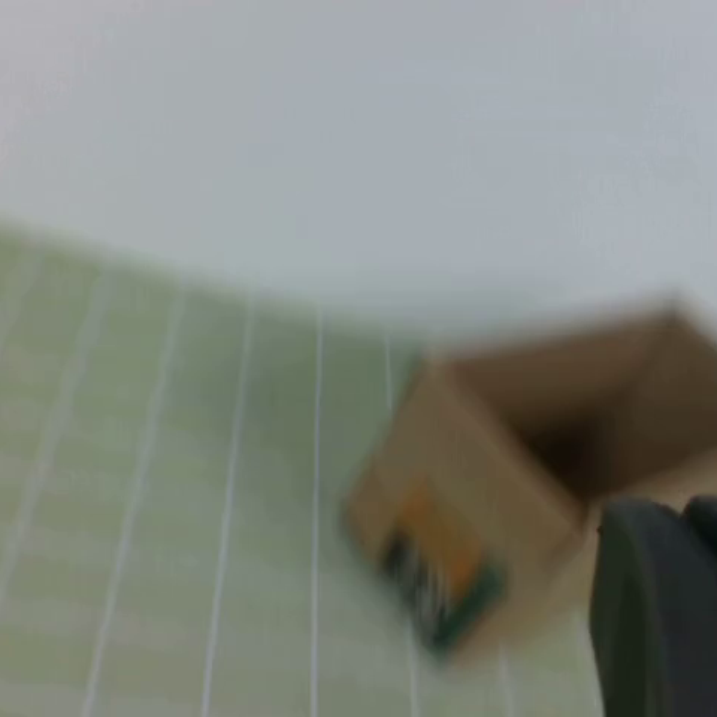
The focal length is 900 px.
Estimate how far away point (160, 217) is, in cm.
61.1
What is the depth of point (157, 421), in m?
0.525
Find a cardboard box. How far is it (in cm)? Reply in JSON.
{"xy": [496, 466], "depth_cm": 40.0}
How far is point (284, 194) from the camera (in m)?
0.593
